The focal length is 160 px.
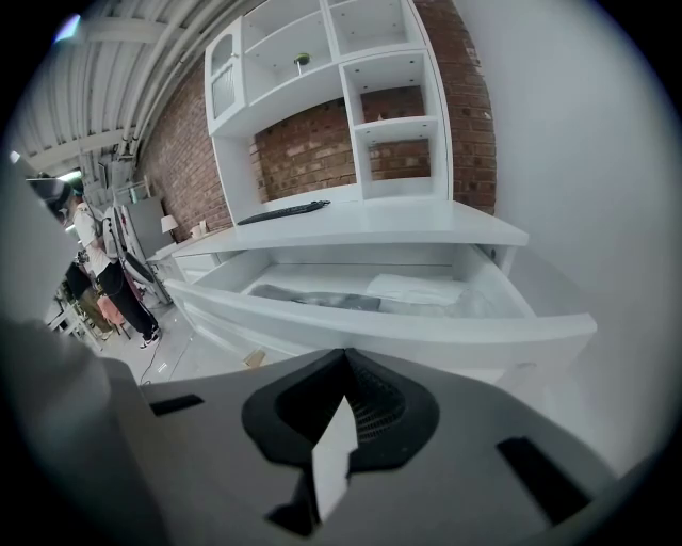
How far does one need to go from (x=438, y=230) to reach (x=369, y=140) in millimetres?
590

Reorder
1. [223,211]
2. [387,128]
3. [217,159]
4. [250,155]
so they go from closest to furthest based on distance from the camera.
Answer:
[387,128]
[217,159]
[250,155]
[223,211]

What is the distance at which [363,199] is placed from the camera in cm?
51.8

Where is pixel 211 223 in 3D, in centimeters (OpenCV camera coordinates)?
(-129.5, -45.7, 126.2)

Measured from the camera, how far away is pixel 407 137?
0.50 metres

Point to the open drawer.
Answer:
(405, 326)

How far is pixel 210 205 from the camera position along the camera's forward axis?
45.78 inches

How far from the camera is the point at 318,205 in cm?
61.9

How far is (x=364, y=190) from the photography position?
52.7cm

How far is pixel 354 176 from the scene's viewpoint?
74.9 cm

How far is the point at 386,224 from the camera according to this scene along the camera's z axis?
0.22 meters

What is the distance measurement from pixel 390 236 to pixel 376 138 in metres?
0.57

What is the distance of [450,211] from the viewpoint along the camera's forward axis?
0.27 meters

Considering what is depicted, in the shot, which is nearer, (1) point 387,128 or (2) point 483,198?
(1) point 387,128

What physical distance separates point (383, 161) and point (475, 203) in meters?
0.49

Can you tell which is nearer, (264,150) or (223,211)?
(264,150)

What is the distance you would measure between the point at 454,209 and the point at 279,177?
959 millimetres

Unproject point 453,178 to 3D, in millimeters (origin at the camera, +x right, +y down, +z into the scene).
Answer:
(494, -427, 611)
